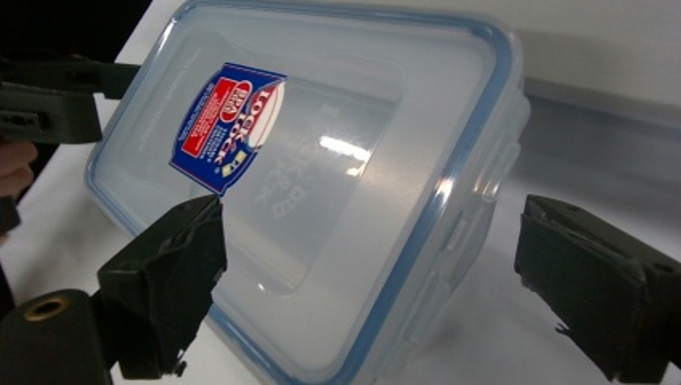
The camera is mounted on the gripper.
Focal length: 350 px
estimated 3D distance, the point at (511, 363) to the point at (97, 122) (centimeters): 22
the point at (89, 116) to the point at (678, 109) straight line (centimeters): 24
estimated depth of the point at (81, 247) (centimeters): 30
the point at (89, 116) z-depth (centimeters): 17
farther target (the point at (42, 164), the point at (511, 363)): point at (42, 164)
